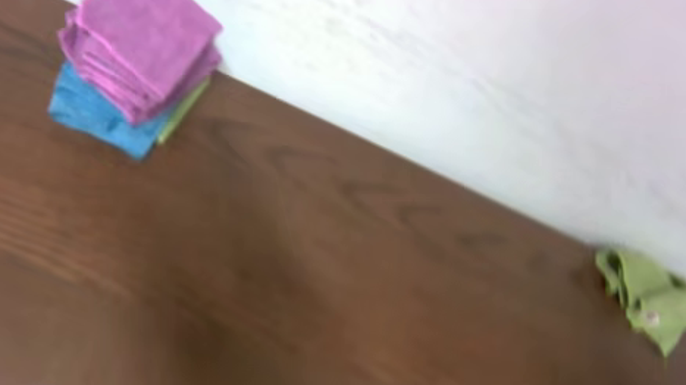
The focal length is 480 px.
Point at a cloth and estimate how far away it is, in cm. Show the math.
Location: (660, 299)
Edges: (626, 313), (665, 269)
Apparent size = √((665 - 626)² + (313 - 269)²) = 59 px
True size ≈ 9.3 cm
Depth = focal length · true size / apparent size = 480 · 9.3 / 59 = 75.7 cm
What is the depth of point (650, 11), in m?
0.523
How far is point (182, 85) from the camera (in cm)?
53.3
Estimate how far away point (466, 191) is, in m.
0.752
